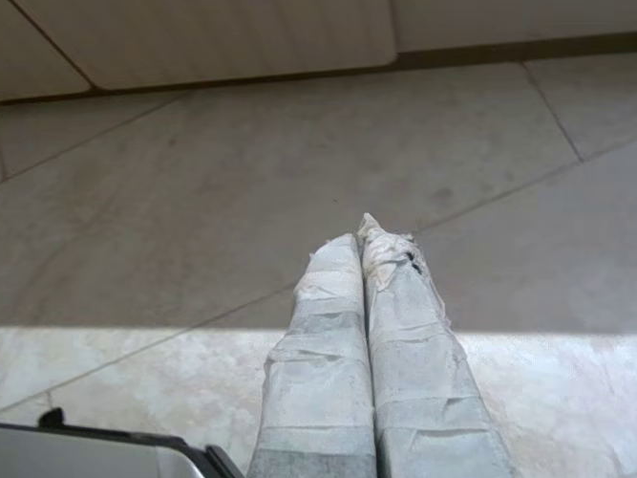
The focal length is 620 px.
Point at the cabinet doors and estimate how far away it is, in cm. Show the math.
Pixel: (126, 5)
Edge pixels: (27, 13), (389, 13)
Span in pixels = 389 − 27 = 362 px
Actual span ≈ 42.4 cm
Depth = focal length × actual span ÷ span in pixels = 620 × 42.4 ÷ 362 = 72.6 cm
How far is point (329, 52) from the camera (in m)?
0.770
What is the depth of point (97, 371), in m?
0.802
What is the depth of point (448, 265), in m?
0.736
